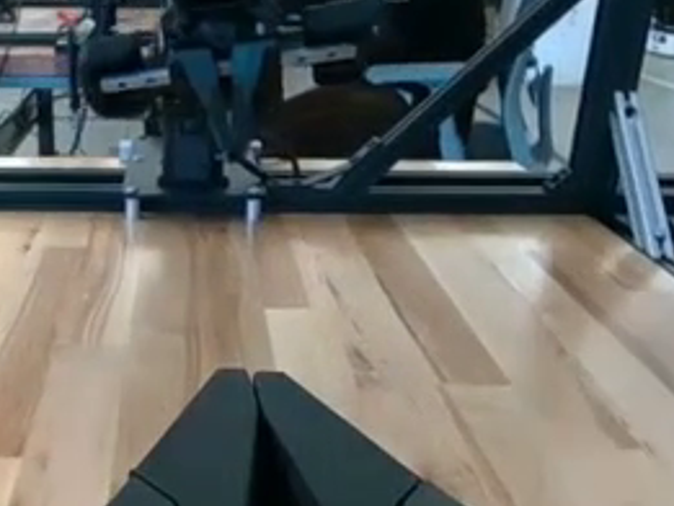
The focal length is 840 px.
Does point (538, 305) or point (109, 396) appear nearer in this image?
point (109, 396)

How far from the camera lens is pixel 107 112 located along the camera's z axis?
0.559 metres

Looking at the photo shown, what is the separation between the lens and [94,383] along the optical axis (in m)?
0.459

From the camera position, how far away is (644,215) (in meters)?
0.751

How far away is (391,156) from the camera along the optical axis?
77.3 cm

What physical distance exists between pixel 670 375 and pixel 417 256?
0.698 ft

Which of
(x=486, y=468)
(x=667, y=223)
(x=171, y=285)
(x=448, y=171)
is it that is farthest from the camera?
(x=448, y=171)

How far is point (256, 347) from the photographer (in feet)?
1.698

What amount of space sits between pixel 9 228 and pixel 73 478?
0.366 metres

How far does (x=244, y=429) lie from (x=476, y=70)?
70.5cm

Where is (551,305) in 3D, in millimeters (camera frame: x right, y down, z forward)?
(144, 37, 615)

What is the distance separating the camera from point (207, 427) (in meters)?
0.085

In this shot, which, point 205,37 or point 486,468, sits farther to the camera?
point 205,37

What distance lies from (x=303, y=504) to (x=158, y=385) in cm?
40.1

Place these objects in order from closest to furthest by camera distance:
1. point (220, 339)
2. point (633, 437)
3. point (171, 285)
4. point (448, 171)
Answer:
1. point (633, 437)
2. point (220, 339)
3. point (171, 285)
4. point (448, 171)

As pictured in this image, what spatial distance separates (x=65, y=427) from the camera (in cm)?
41.8

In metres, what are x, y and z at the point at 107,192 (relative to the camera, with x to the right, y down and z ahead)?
(-0.210, -0.055, 0.738)

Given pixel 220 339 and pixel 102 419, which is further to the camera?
pixel 220 339

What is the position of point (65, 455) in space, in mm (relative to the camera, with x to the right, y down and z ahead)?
(-134, 100, 394)

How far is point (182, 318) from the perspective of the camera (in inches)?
21.55

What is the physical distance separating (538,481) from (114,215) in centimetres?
45.1

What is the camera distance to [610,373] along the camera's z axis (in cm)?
53.0

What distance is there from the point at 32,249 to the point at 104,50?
197mm
